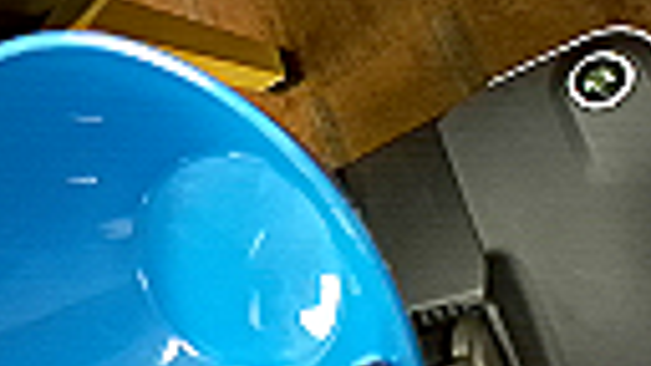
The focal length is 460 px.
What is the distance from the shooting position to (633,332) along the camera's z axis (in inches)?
16.74

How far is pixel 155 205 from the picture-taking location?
0.18 metres

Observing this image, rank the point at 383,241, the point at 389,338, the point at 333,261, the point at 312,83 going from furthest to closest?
the point at 312,83 > the point at 383,241 > the point at 333,261 > the point at 389,338

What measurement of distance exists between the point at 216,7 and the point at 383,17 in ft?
1.81

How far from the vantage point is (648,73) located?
1.399ft

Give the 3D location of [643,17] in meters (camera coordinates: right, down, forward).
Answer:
(0.452, -0.236, 0.658)

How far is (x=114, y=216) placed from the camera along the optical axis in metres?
0.18

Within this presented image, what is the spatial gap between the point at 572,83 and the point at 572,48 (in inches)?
1.55

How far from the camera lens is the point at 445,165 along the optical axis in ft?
1.94

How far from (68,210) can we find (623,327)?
0.47 metres

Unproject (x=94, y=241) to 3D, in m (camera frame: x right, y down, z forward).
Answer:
(-0.090, 0.023, 0.178)

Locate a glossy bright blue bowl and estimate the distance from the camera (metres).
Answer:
(134, 251), 0.186 metres

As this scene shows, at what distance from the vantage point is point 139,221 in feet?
0.60

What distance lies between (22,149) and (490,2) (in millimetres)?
805

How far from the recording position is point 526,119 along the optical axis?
1.628 ft

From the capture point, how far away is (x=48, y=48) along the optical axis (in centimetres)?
11.8

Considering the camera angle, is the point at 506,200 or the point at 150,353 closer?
the point at 150,353

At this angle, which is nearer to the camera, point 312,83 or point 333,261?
point 333,261
